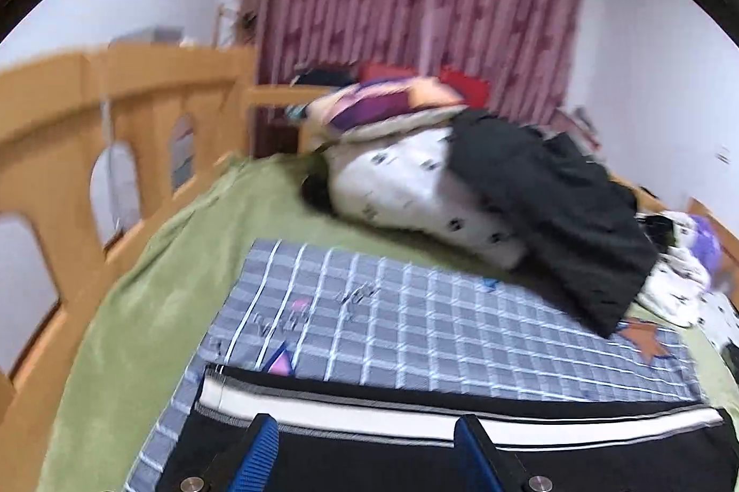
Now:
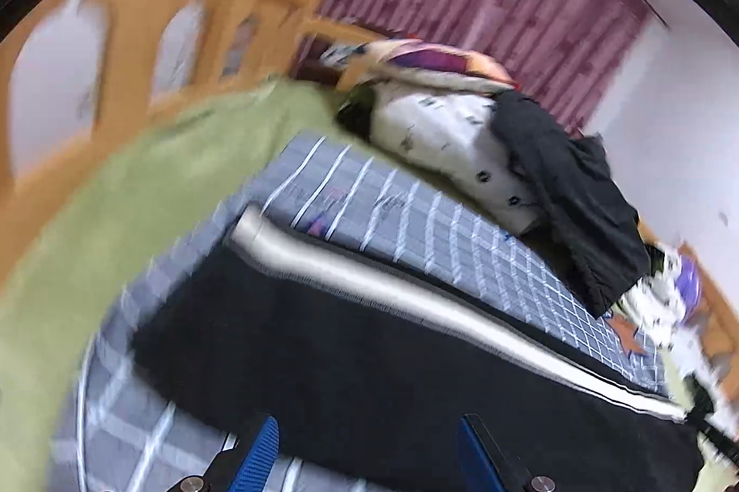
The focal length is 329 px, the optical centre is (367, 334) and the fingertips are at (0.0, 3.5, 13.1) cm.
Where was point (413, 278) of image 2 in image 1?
[377, 398]
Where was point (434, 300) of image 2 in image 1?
[400, 417]
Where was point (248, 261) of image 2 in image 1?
[221, 418]
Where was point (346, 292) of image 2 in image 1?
[314, 428]
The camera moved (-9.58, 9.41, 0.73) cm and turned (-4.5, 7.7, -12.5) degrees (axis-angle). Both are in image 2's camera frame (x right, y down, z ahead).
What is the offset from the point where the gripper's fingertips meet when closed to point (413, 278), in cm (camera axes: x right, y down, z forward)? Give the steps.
Same point in image 1: (377, 398)
Lens distortion: small
With the camera's turn undone = (377, 398) rotated by (4.5, -7.7, 12.5) degrees = (322, 368)
Shift in x = 322 - 413 = -91 px
Pixels from centre = 322 - 367 = -45 px
Depth = (focal length · move right - pixels from centre · move ahead) / shift = (329 · (-9.58) - (-45) · 0.73) / (-91) = (-3151.82 - (-32.85)) / (-91) = -3118.97 / (-91) = 34.3 cm
Right of the camera = (x - centre x) · depth / focal length = (413 - 367) · 34.3 / 329 = 4.8 cm
Down from the camera = (y - centre y) · depth / focal length = (278 - 334) · 34.3 / 329 = -5.8 cm
Offset = (right, down, depth) - fingertips = (4.8, -5.8, 34.3) - (0.0, 3.5, 13.1) = (4.8, -9.3, 21.2) cm
Would closing now pinch that exact spot? no
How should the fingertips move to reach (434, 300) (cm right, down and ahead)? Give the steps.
Same point in image 1: (400, 417)
Lens distortion: small
With the camera's turn undone = (400, 417) rotated by (4.5, -7.7, 12.5) degrees = (340, 390)
Shift in x = 340 - 434 = -94 px
Pixels from centre = 340 - 367 = -27 px
Depth = (focal length · move right - pixels from centre · move ahead) / shift = (329 · (-9.58) - (-27) · 0.73) / (-94) = (-3151.82 - (-19.71)) / (-94) = -3132.11 / (-94) = 33.3 cm
Right of the camera = (x - centre x) · depth / focal length = (434 - 367) · 33.3 / 329 = 6.8 cm
Down from the camera = (y - centre y) · depth / focal length = (300 - 334) · 33.3 / 329 = -3.4 cm
Offset = (right, down, depth) - fingertips = (6.8, -3.4, 33.3) - (0.0, 3.5, 13.1) = (6.8, -6.9, 20.2) cm
Would closing now pinch that exact spot? no
